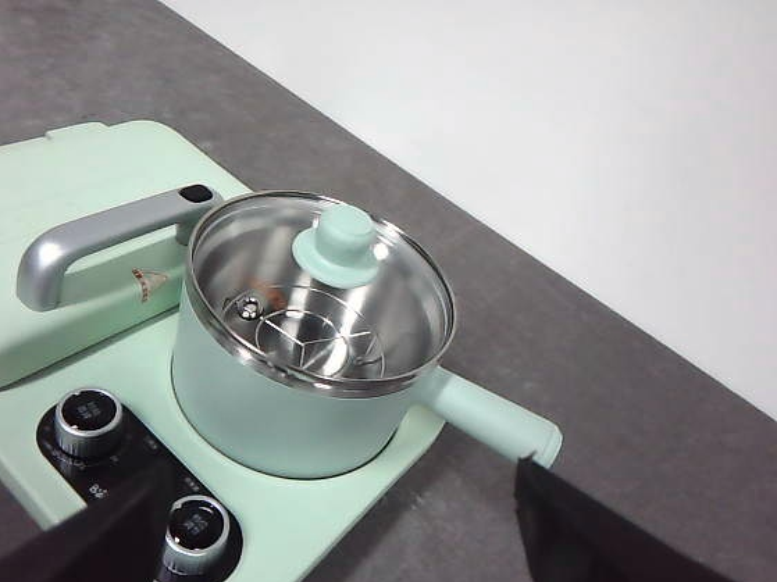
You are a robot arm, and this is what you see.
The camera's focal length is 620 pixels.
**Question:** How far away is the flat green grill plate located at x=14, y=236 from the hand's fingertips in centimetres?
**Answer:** Around 34.1 cm

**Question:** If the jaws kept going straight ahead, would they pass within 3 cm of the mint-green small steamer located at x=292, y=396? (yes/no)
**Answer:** No

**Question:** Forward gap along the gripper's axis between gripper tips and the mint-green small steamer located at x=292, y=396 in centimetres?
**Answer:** Around 17.5 cm

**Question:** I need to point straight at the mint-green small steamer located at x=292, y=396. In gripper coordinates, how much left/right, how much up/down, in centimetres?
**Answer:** 2.6 cm left / 7.1 cm down

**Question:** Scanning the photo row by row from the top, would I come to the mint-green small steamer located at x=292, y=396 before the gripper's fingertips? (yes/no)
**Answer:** Yes

